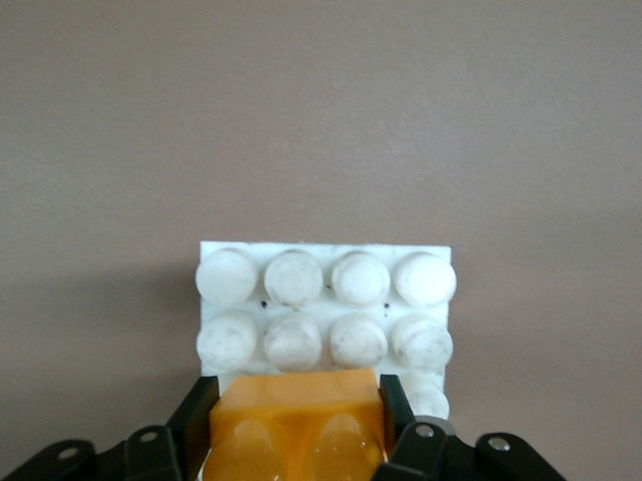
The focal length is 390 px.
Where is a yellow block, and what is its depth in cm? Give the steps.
Location: (311, 426)
Edge pixels: (211, 425), (382, 425)
Size in pixels = 382 - 211 = 171 px
Actual size ≈ 5.8 cm
Depth = focal length · actual size / size in pixels = 390 · 5.8 / 171 = 13.2 cm
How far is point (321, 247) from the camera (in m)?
0.198
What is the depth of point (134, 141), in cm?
19.4
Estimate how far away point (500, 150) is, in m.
0.201
